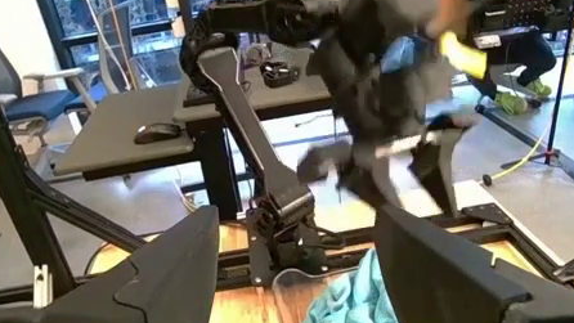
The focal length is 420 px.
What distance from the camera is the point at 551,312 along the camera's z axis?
59mm

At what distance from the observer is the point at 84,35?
3424 mm

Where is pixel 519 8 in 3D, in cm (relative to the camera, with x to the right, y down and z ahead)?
(115.8, -76.7, 211.8)

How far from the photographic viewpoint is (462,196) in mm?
818

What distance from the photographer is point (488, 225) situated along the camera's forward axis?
0.726 metres

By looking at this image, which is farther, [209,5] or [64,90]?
[64,90]

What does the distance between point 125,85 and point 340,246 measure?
2501 mm

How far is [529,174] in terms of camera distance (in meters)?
2.473

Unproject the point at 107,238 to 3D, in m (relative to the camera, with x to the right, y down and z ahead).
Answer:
(-0.271, 0.116, 0.617)

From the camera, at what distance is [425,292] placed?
8.2 cm

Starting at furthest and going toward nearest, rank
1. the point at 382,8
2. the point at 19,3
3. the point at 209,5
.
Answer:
the point at 19,3
the point at 209,5
the point at 382,8

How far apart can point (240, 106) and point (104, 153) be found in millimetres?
608

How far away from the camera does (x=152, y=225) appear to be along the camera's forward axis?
2348mm

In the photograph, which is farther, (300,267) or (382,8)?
(300,267)

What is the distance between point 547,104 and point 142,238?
3.381m

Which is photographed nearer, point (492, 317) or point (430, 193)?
point (492, 317)

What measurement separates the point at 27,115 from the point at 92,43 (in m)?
0.986

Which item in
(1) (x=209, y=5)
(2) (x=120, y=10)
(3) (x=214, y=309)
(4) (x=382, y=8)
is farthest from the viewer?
(2) (x=120, y=10)

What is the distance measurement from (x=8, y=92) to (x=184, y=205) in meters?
1.560

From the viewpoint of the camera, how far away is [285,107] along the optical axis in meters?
1.050

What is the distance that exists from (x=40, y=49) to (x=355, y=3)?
360.1 centimetres

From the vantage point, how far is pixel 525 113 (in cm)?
311.5

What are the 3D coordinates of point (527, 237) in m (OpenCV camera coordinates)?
(0.382, 0.121, 0.689)
